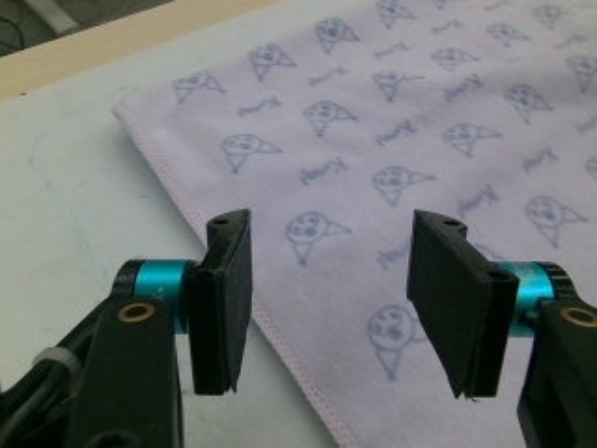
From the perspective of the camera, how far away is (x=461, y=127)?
0.24 meters

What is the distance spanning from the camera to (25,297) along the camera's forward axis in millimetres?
173

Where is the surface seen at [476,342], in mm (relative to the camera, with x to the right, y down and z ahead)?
(33, 22, 75)

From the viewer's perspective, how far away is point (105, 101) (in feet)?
0.80

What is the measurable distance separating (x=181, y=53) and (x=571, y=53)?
0.920 feet

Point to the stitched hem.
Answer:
(206, 232)

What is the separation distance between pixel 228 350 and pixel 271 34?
0.27m

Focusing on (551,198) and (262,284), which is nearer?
(262,284)

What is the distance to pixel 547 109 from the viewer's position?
25.9 centimetres

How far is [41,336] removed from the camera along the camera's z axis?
0.17 metres

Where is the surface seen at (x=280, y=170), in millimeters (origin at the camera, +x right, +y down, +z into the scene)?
(-10, -29, 219)

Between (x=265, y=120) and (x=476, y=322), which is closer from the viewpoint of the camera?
(x=476, y=322)

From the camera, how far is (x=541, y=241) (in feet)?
0.66

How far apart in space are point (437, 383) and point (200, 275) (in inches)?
4.99

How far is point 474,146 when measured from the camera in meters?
0.24

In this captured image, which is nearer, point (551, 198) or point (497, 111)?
point (551, 198)

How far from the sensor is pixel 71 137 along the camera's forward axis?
0.23 metres

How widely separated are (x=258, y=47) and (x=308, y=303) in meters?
0.19
